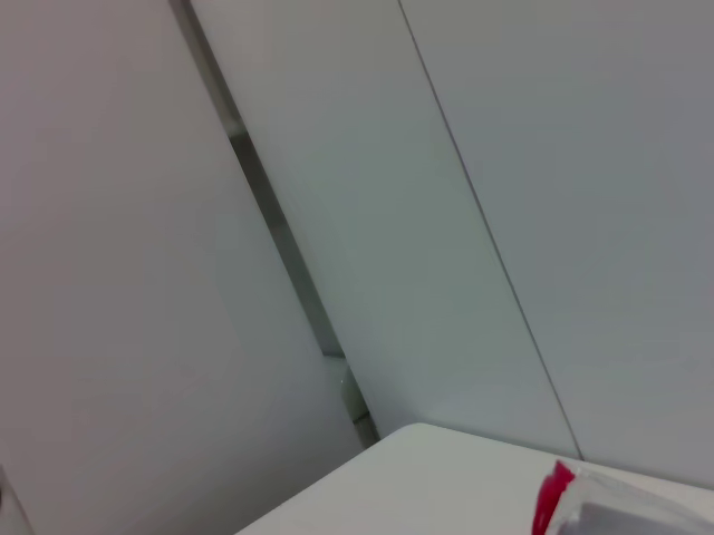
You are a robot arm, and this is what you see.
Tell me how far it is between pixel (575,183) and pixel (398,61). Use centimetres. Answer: about 17.5 cm
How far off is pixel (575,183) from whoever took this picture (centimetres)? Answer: about 43.2 cm
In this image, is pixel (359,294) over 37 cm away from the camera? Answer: yes
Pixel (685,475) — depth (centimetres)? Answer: about 47.2 cm
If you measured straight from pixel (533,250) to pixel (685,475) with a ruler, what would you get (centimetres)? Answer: about 18.7 cm
